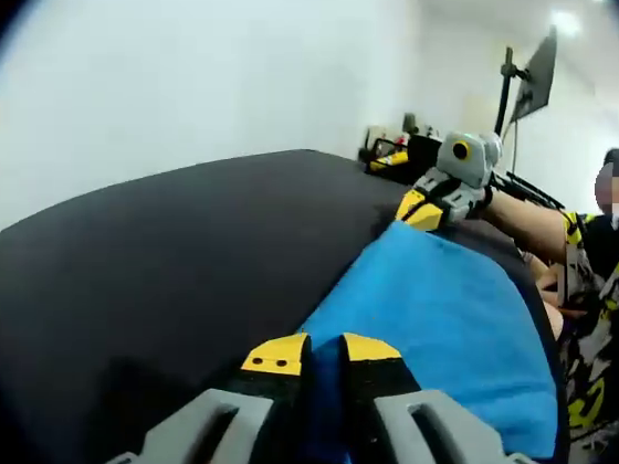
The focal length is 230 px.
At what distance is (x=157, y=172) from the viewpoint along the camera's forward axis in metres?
0.388

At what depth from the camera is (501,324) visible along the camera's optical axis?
128mm

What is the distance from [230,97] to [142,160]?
23.8 cm

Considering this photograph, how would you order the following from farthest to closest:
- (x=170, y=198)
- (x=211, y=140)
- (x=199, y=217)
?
(x=211, y=140), (x=170, y=198), (x=199, y=217)

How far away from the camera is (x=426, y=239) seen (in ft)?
0.732

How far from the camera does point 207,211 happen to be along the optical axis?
26.4 cm

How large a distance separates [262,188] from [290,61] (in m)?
0.431

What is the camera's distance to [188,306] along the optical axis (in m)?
0.139

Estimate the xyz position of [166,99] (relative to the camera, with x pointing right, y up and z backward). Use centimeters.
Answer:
(-27.6, 24.7, -33.0)

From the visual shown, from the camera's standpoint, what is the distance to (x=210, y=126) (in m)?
0.444

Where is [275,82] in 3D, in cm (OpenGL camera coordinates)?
(-9.5, 39.3, -52.3)

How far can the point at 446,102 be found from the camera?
1.699 meters

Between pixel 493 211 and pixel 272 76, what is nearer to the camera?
pixel 493 211

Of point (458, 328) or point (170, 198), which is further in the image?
point (170, 198)

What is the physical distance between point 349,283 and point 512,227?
336 mm

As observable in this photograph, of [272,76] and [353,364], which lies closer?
[353,364]

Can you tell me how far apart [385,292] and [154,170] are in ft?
1.503

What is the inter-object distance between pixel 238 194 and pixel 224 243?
129 millimetres

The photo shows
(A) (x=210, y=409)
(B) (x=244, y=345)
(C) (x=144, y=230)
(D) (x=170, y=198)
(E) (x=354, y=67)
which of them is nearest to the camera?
(A) (x=210, y=409)

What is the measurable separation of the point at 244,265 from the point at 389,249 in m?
0.126

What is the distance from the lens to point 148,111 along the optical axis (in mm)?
312

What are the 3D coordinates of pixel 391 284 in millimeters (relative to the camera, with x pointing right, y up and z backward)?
(60, -38, -161)

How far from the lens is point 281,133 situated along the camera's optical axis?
63.1cm
